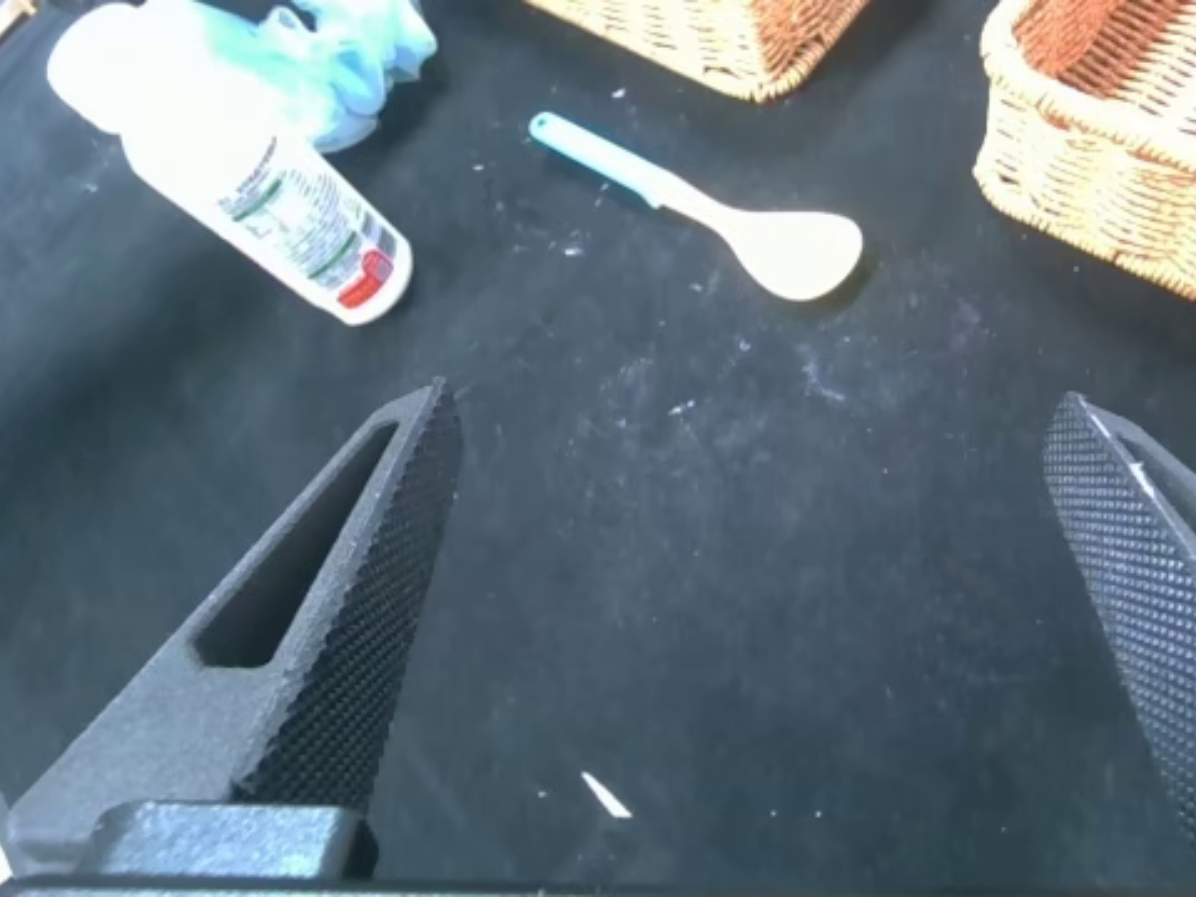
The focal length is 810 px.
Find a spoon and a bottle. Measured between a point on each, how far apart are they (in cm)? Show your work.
Spoon: at (801, 247), depth ≈ 33.4 cm
Bottle: at (213, 150), depth ≈ 29.9 cm
Offset across the image ≈ 22.5 cm
Depth offset = 33.4 − 29.9 = 3.5 cm
Total distance = √(offset across the image² + depth offset²) = √(22.5² + 3.5²) = 22.8 cm
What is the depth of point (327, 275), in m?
0.361
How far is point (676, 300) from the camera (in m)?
0.350
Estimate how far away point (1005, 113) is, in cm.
28.4
